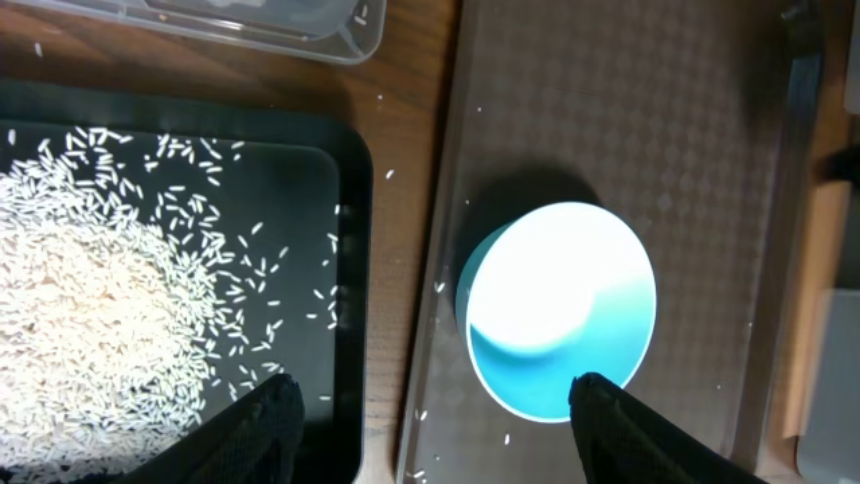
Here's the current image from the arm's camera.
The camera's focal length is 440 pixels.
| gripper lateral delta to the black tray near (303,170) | left by 6.8 cm |
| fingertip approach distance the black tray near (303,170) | 15.2 cm |
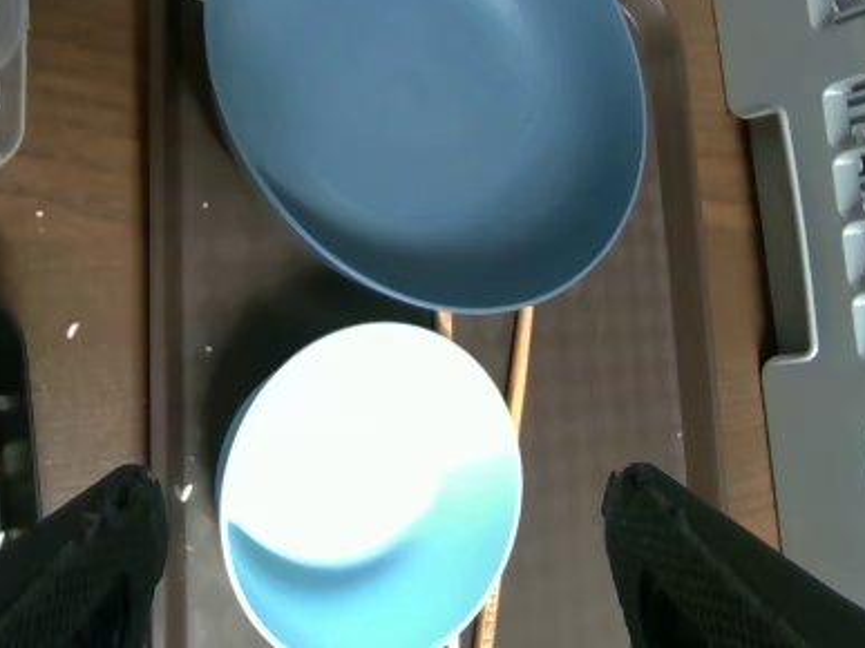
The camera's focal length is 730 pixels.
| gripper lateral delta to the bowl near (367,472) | left by 0.5 cm |
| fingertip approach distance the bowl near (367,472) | 15.5 cm |
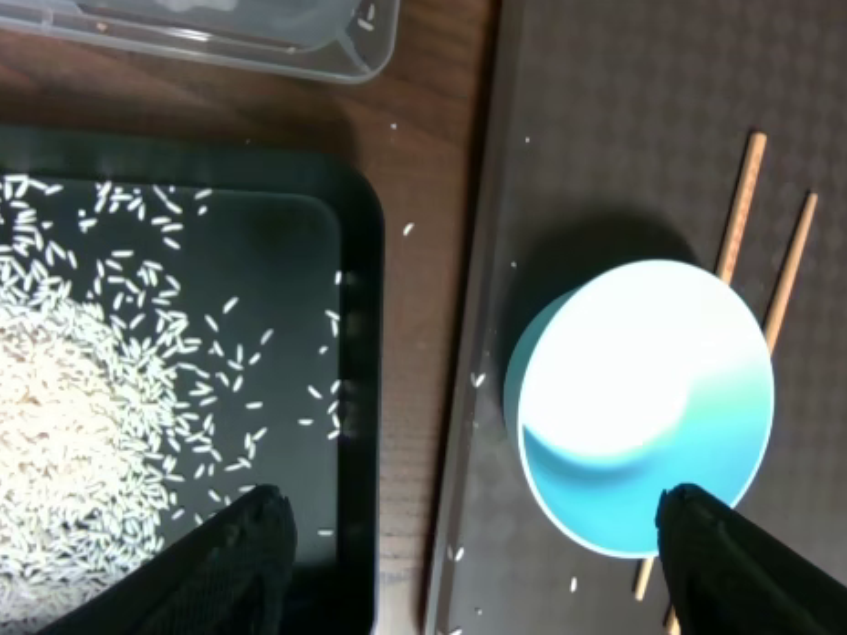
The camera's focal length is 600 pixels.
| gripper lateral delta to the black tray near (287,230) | left by 7.1 cm |
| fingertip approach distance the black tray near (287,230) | 15.0 cm |
